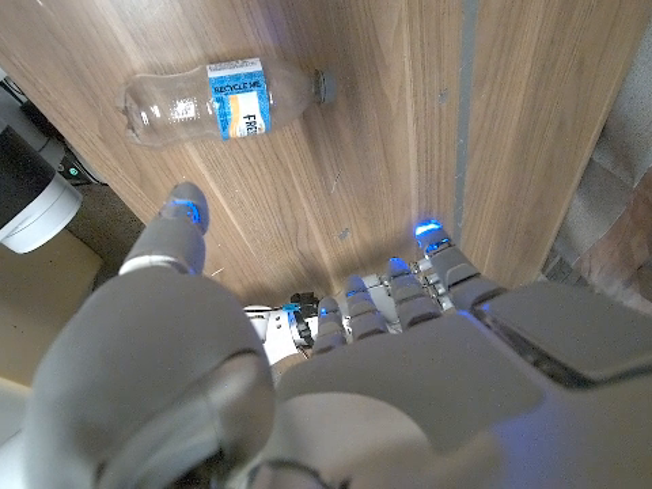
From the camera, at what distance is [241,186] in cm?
41.0

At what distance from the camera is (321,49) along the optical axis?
1.129ft

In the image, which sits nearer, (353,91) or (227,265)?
(353,91)

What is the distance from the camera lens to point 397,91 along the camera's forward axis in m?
0.41

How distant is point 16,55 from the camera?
0.25 metres

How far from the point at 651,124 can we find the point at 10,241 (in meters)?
1.06

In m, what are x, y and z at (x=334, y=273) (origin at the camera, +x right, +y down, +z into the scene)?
(0.014, 0.054, 0.595)

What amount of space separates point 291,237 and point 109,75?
30.0cm

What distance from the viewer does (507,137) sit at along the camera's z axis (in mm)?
522

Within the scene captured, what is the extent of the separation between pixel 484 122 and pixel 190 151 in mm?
425

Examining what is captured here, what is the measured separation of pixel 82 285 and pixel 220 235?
116.9 centimetres

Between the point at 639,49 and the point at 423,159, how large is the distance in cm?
33.9

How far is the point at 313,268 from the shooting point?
0.56 m

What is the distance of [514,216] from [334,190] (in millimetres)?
422

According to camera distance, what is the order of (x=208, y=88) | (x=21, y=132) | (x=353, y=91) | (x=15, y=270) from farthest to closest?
1. (x=15, y=270)
2. (x=21, y=132)
3. (x=353, y=91)
4. (x=208, y=88)

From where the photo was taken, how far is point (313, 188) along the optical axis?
45.3 cm

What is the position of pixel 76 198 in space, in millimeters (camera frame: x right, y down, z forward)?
(-484, -81, 539)

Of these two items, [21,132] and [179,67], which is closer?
[179,67]

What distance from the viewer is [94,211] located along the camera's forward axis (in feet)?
3.90

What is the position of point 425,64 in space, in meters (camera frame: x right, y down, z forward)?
(0.121, -0.204, 0.399)

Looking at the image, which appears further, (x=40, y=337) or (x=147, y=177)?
(x=40, y=337)

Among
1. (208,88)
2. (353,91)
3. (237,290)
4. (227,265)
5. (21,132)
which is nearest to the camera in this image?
(208,88)

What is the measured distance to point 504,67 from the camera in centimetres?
44.1
